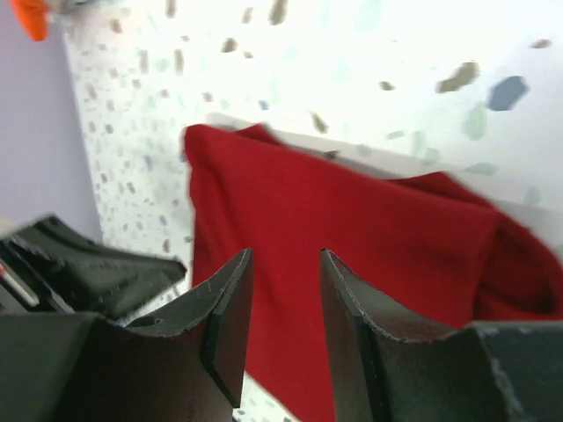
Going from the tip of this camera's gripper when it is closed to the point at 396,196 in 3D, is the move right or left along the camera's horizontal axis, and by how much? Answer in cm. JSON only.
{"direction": "right", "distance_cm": 5.7}

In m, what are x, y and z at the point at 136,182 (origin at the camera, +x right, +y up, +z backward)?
(-0.206, 0.046, -0.467)

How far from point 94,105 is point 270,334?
442mm

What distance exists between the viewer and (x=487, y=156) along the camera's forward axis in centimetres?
15.9

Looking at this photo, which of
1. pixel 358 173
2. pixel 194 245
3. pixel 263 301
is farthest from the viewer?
pixel 194 245

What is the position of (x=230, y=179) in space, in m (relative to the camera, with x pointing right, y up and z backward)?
(-0.046, 0.029, -0.270)

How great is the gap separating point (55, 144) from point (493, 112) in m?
0.656

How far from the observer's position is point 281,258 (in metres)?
0.252

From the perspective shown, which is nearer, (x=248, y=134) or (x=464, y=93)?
(x=464, y=93)

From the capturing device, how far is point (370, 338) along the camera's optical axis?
0.063 m

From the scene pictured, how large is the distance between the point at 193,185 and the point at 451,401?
279 millimetres

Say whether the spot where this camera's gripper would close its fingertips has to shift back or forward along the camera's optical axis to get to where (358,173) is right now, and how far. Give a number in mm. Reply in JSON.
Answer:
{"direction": "forward", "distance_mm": 47}

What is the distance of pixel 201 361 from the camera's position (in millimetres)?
63

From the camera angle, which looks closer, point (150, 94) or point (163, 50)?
point (163, 50)

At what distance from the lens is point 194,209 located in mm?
305

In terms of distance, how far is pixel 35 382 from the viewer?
0.099 ft

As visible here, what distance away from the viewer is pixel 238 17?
0.249m

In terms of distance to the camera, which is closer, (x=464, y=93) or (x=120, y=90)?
(x=464, y=93)

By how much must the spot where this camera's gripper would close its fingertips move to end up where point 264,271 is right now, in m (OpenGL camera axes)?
(-0.018, -0.025, -0.122)

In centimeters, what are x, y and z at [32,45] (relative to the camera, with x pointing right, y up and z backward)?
(-39.5, 26.4, -52.6)

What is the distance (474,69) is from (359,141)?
0.070 metres

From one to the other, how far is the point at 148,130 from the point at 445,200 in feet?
1.147

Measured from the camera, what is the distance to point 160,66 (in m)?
0.344

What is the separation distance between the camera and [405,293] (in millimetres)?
185

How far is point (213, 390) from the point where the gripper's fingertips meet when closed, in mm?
81

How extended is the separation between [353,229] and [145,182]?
334mm

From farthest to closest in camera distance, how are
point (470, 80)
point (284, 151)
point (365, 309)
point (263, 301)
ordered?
point (263, 301), point (284, 151), point (470, 80), point (365, 309)
